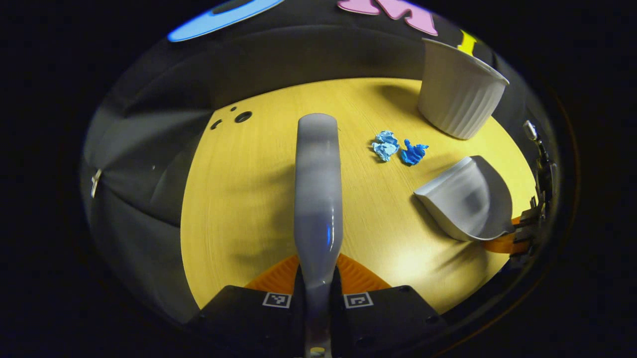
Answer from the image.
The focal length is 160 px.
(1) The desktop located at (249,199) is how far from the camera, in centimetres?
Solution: Around 22.9cm.
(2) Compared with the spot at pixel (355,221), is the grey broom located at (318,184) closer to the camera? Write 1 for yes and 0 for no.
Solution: 1
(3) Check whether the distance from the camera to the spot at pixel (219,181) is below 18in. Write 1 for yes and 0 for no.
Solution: 1
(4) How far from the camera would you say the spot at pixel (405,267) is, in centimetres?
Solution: Estimated at 15.6cm.
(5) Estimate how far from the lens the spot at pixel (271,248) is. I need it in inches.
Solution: Around 7.4in.
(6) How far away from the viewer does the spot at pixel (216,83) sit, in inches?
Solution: Its depth is about 11.3in.
